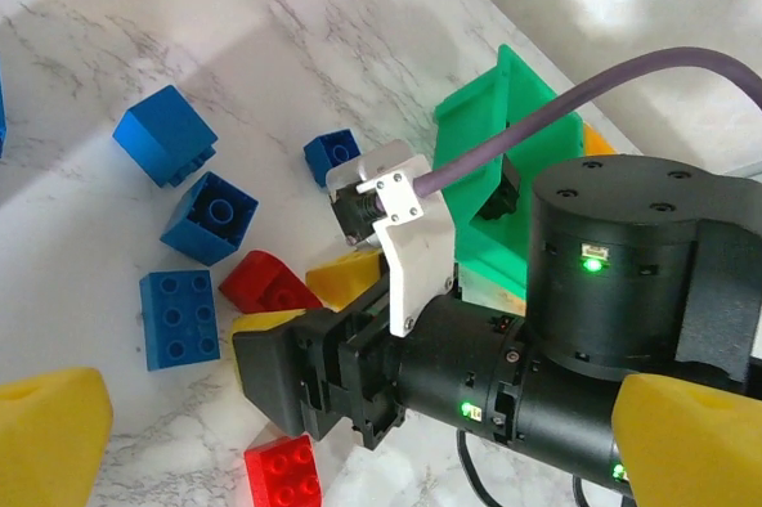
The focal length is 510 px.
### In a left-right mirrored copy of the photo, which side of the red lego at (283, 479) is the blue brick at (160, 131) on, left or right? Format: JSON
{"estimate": "right"}

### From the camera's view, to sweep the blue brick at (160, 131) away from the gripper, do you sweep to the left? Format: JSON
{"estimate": "yes"}

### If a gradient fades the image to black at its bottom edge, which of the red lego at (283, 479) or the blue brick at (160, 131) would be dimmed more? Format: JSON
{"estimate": "the red lego"}

